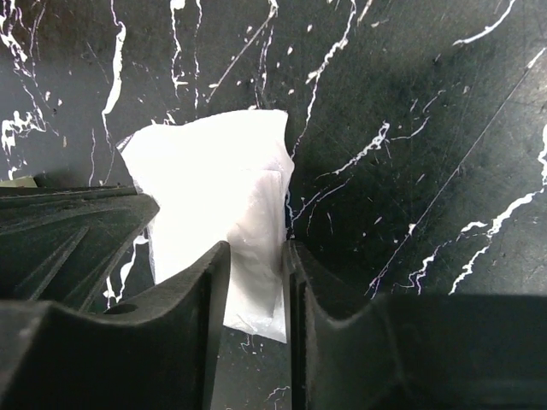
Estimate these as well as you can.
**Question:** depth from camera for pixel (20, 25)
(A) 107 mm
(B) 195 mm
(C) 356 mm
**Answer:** (B)

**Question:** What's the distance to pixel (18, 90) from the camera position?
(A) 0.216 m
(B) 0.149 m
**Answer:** (A)

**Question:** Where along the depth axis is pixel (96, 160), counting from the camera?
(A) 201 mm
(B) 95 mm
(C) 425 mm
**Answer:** (A)

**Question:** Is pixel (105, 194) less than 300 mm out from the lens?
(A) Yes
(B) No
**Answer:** (A)

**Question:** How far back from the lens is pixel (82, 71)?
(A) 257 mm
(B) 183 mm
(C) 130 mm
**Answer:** (B)

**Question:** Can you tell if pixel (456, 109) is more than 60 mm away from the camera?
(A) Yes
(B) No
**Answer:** (A)

